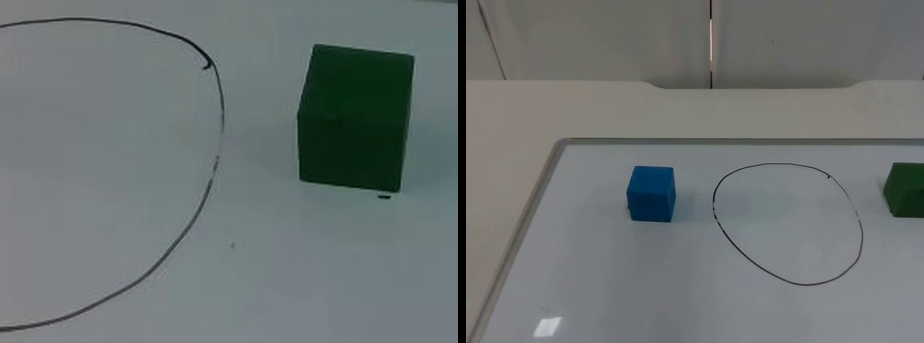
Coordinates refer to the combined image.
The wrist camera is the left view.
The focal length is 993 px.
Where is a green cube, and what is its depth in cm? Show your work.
Location: (357, 116)
Endpoints: (345, 185), (361, 49)
Apparent span = sqrt((361 - 345)^2 + (185 - 49)^2) = 137 px
True span: about 6.6 cm
Distance from the camera = focal length * true span / apparent span = 993 * 6.6 / 137 = 47.8 cm
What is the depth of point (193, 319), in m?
0.433
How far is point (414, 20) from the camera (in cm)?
56.6
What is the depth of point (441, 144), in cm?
50.2
